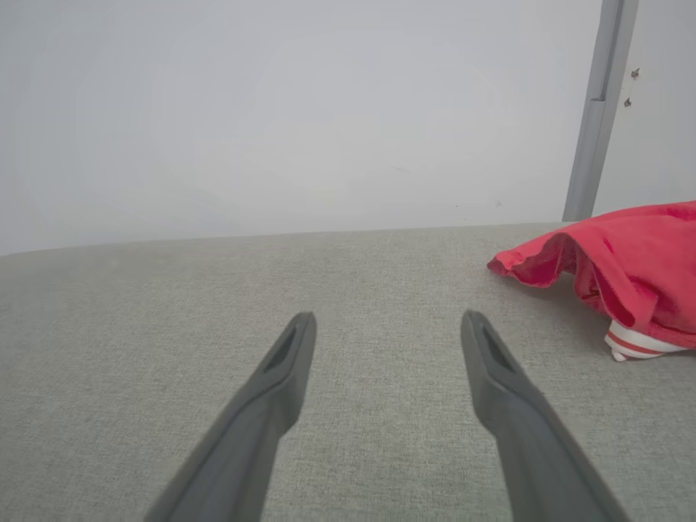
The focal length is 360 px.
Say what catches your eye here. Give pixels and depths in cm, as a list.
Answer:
- striped cuff (630,347): 20.4 cm

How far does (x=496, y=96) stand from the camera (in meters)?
0.495

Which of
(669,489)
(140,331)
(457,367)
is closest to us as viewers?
(669,489)

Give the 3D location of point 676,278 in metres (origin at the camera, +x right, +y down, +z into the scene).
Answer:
(0.186, 0.010, 0.183)

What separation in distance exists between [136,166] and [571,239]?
663 millimetres

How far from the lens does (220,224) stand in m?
0.668

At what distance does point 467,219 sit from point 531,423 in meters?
0.567

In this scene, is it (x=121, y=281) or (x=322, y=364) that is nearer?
(x=322, y=364)

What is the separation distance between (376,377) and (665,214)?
0.797ft

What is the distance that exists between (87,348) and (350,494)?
0.263m

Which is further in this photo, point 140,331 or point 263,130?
point 263,130

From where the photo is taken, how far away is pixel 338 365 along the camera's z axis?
0.811 ft

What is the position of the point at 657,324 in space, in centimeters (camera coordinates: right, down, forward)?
(18.3, 3.8, 19.3)

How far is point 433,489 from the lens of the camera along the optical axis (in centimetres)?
17.5

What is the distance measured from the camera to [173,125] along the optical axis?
0.578 metres

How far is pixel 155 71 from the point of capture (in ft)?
1.754

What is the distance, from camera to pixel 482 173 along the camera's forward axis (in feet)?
1.824

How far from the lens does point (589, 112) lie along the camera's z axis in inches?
19.66
